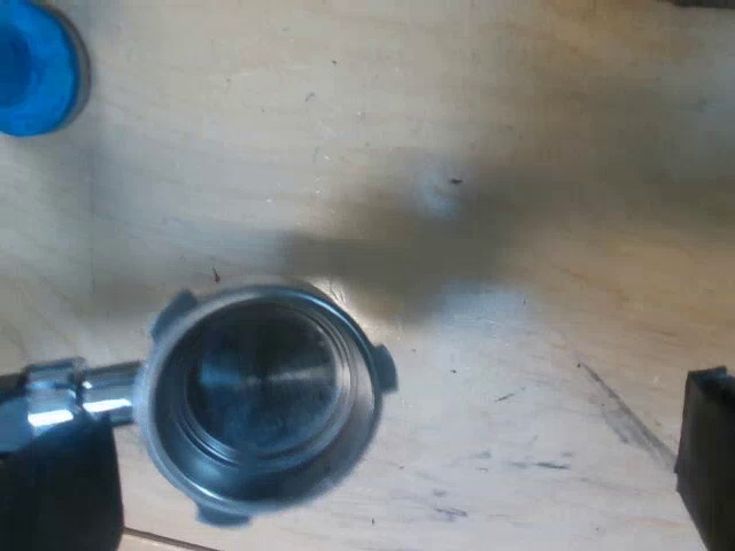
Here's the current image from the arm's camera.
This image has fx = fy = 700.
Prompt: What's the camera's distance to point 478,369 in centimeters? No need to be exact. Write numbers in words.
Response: Twenty-seven centimetres.

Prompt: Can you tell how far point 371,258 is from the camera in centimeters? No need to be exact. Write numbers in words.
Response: Twenty-seven centimetres.

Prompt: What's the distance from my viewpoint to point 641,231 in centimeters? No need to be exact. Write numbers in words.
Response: Twenty-five centimetres.

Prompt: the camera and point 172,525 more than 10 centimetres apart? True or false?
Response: True.

